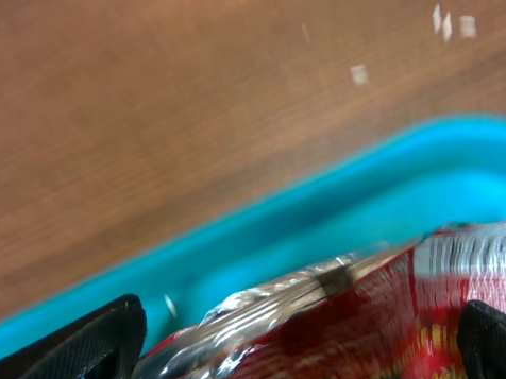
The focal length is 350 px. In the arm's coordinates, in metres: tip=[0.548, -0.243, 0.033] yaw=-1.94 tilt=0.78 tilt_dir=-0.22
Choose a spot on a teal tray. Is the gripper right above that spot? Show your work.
Teal tray: pixel (473, 168)
Where the gripper would land: (313, 311)
Gap right in the image ≈ 0.061 m
Gap up in the image ≈ 0.051 m
Image right, in the arm's axes = (cos(yaw), sin(yaw)) = (cos(-1.94), sin(-1.94)) = (-0.361, -0.933)
Image up, in the arm's axes = (-sin(yaw), cos(yaw)) = (0.933, -0.361)
Move = gap right · image right + gap up · image up = 0.061 · (-0.361, -0.933) + 0.051 · (0.933, -0.361) = (0.026, -0.075) m
Goal = tip + move = (0.548, -0.243) + (0.026, -0.075) = (0.574, -0.318) m
Distance to move = √(0.026² + (-0.075)²) = 0.079 m
Lined up (within 0.02 m)? 0.079 ≥ 0.02, so no
